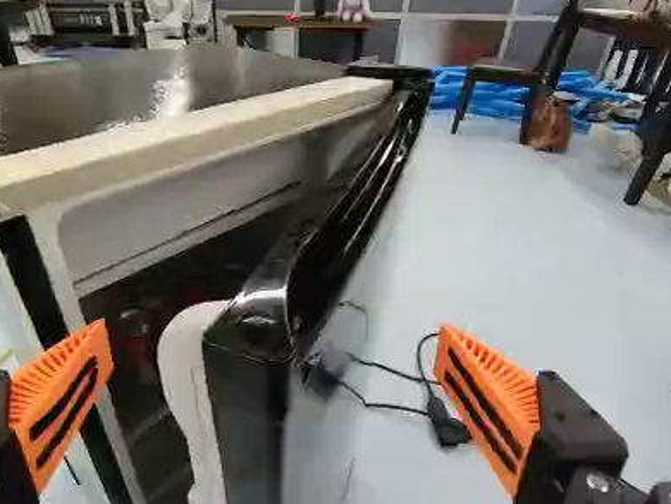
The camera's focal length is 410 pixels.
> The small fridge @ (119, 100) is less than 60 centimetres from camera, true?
Yep.
